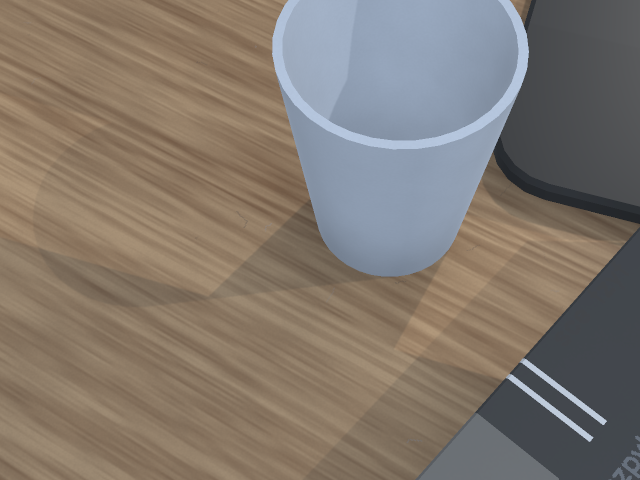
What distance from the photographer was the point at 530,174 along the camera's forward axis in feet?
1.32

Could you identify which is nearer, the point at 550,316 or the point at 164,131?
the point at 550,316

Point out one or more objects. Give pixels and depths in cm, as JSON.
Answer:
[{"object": "cup", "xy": [396, 97], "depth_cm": 39.0}]

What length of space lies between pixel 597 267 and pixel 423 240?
0.233 ft

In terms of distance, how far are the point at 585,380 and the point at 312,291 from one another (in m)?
0.12

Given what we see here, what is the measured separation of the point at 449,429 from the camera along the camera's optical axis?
0.36 meters

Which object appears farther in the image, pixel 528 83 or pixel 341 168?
pixel 528 83

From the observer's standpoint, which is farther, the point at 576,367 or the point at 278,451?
the point at 278,451

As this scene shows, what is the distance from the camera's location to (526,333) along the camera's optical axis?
381mm

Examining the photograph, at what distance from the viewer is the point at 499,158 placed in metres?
0.41

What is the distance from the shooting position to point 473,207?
40.8 cm

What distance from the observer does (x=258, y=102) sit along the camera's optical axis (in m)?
0.43

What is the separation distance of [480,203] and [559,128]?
42mm

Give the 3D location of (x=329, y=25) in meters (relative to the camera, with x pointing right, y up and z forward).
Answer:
(0.003, 0.070, 0.354)

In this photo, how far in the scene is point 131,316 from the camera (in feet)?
1.27

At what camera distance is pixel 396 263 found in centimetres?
38.2

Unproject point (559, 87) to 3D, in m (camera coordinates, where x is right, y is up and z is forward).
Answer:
(0.093, 0.059, 0.423)

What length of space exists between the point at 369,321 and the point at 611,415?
0.11m
